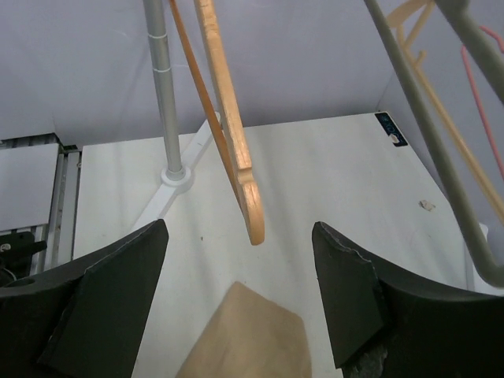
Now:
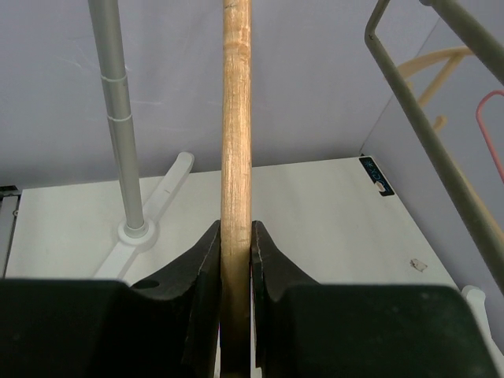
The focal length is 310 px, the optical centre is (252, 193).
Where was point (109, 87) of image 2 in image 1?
[154, 43]
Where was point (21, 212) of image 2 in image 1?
[83, 164]
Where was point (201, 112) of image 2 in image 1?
hidden
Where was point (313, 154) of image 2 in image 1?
[331, 111]
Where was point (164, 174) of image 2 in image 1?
[197, 130]
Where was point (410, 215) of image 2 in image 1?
[423, 163]
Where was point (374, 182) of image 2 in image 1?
[388, 134]
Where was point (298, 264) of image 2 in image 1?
[314, 203]
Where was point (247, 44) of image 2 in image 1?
moved
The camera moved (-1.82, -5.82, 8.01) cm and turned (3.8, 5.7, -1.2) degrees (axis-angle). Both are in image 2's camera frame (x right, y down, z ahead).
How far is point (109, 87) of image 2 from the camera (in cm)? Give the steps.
Match in image 1: (154, 43)
Lens distortion: small
Without the rotation = (154, 43) rotated by (-3.8, -5.7, 1.2) degrees = (125, 60)
Shift in y = 60 − 87 = -27 px
Pixels from centre = 60 − 193 = -133 px
Depth = (focal length × move down − pixels from centre × move ahead) / shift = (310 × (-5.82) − (-133) × 8.01) / (-27) = (-1804.2 − (-1065.33)) / (-27) = -738.87 / (-27) = 27.4 cm
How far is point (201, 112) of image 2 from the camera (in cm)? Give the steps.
Match in image 1: hidden, so can't triangulate
Depth by eye ≈ 52.9 cm
